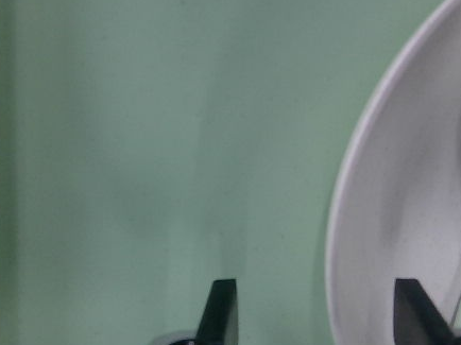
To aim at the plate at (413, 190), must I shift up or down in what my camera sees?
Up
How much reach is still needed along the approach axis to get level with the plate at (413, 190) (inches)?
1.1 inches
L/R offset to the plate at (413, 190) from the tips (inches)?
1.4 inches right
